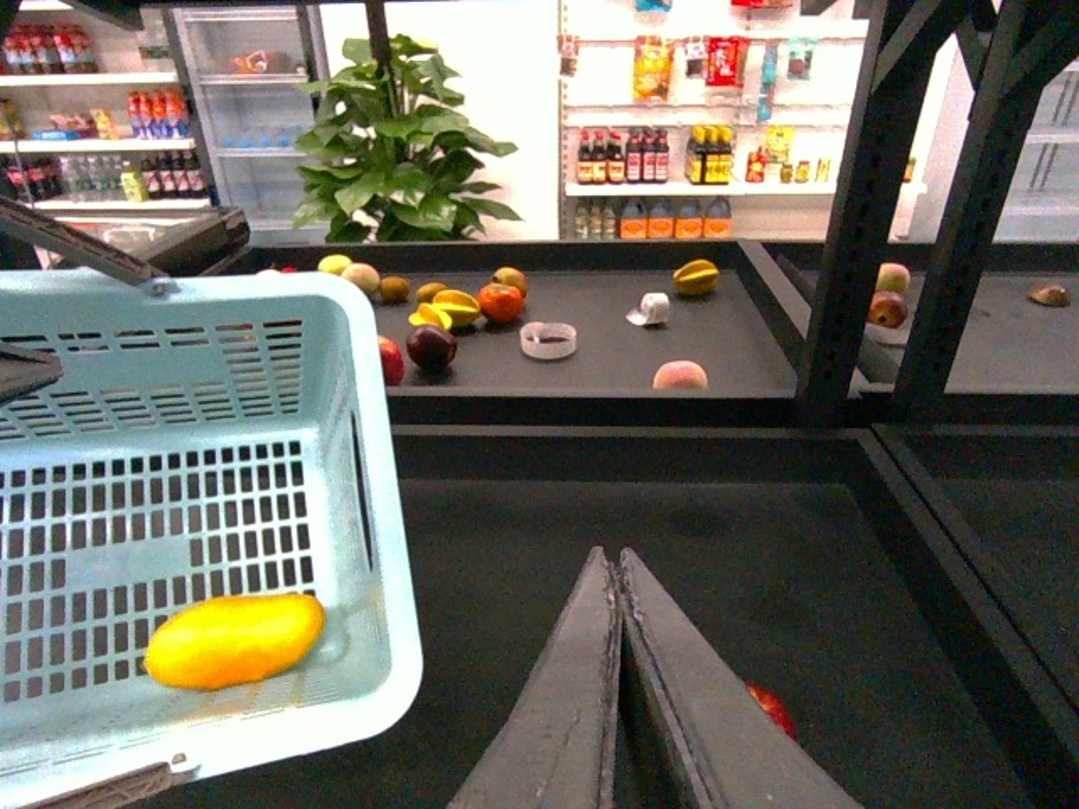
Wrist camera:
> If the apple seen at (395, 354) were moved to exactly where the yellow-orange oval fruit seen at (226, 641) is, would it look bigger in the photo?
yes
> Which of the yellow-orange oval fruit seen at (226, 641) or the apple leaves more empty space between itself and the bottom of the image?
the apple
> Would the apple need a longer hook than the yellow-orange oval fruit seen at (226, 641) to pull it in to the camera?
yes
